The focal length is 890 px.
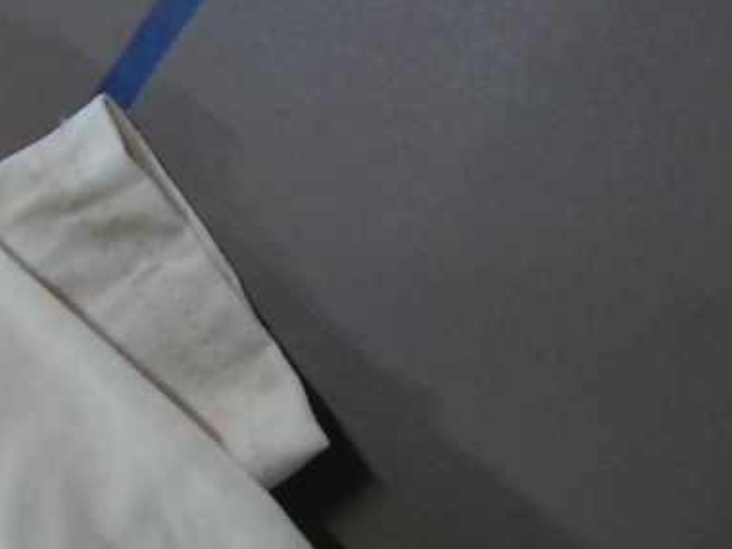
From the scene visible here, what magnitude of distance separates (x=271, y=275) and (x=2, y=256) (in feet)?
0.195

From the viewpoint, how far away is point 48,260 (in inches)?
7.80

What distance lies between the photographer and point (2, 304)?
0.196 m

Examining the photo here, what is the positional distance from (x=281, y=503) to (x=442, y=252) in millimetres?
63

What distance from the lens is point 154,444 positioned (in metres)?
0.177

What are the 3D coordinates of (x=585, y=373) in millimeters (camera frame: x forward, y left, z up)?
(164, -41, -19)

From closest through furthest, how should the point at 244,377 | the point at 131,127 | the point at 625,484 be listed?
the point at 625,484, the point at 244,377, the point at 131,127

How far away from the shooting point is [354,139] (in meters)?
0.187

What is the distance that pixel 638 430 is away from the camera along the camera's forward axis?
0.159 meters

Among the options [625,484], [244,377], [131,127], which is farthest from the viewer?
[131,127]

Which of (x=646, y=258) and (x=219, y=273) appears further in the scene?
(x=219, y=273)

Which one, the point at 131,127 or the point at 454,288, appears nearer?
the point at 454,288

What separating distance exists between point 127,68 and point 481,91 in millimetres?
86

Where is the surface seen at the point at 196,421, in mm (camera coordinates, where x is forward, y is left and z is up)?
(182, 35, -30)

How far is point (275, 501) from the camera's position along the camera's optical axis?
16.9 cm

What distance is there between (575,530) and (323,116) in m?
0.099

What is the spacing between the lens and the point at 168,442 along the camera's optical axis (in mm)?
176

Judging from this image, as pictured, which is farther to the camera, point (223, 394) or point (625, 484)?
point (223, 394)

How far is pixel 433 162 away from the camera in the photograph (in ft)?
0.590

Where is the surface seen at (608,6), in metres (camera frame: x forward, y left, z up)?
(0.170, -0.046, 0.051)

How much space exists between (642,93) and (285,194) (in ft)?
0.249

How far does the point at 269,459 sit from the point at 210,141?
0.240 feet

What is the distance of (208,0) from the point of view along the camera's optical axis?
0.205 metres
